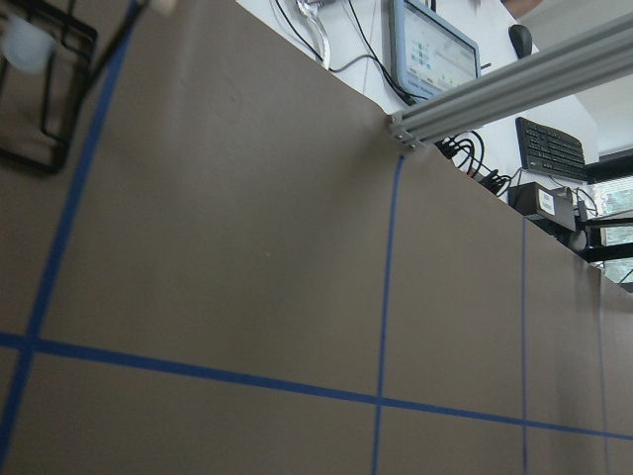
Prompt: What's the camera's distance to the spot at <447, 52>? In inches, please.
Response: Around 39.7 inches

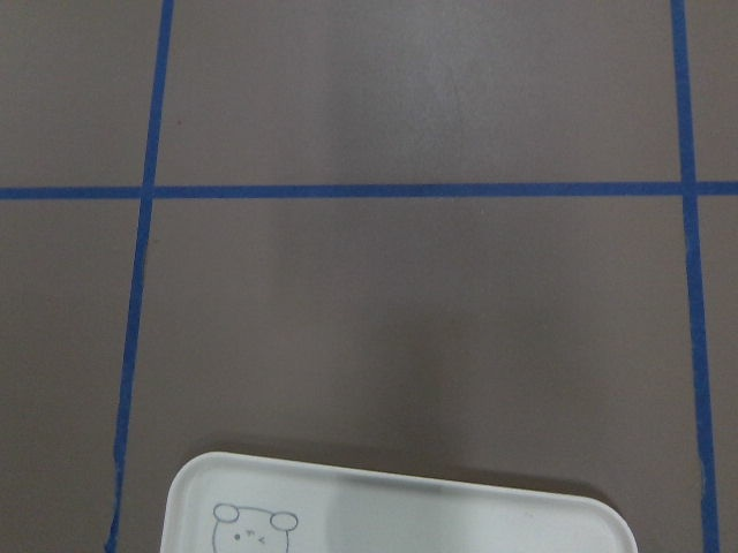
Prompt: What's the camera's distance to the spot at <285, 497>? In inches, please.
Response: Around 14.5 inches

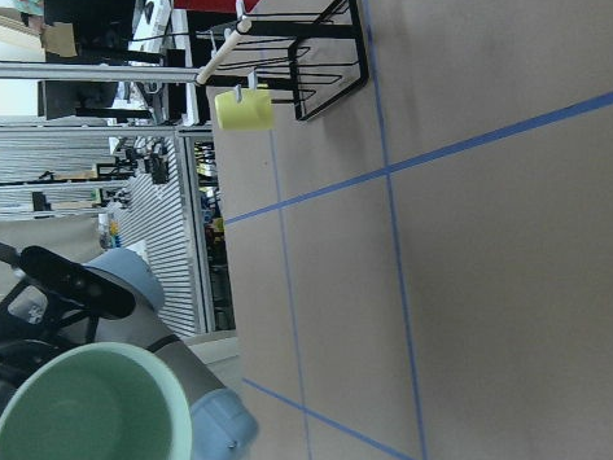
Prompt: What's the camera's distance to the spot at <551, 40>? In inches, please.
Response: Around 21.3 inches

